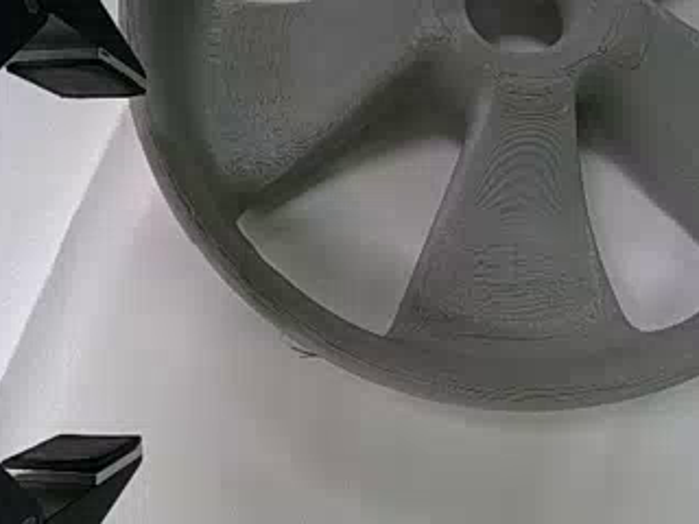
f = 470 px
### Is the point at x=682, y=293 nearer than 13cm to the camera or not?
Nope

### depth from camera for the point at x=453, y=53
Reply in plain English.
Roughly 16.9cm.

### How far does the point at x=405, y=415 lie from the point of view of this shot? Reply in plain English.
It's about 19.7cm away.

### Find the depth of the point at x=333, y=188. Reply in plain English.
Looks like 20.8cm.

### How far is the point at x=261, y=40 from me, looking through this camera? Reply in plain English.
It's about 19.2cm away.

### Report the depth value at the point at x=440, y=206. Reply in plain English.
About 18.6cm.

